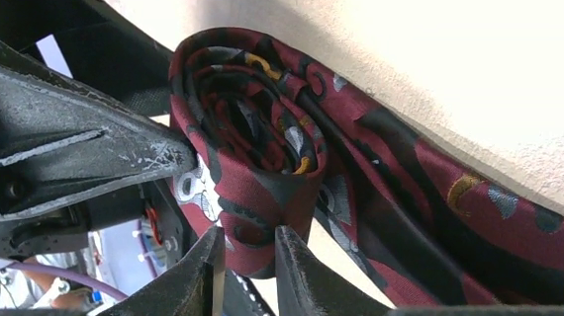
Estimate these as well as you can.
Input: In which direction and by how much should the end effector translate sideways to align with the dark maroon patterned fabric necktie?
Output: Right by 2.1 cm.
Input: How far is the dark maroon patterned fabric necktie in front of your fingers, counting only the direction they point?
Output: 2.3 cm.
